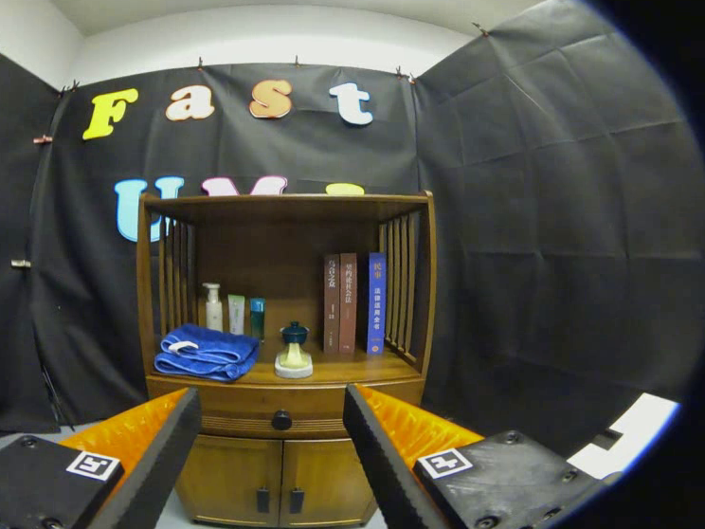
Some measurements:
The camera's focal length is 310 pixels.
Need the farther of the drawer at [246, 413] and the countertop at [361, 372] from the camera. the countertop
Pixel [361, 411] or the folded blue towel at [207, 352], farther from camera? the folded blue towel at [207, 352]
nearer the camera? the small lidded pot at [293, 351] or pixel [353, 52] the small lidded pot at [293, 351]
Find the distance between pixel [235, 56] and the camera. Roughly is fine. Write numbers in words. one hundred twenty-eight centimetres
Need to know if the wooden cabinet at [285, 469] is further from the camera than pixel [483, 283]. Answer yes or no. no
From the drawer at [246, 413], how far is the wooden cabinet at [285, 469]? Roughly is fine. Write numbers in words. twenty centimetres
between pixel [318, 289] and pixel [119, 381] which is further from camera pixel [119, 381]
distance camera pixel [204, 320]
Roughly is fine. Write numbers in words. seventy-nine centimetres
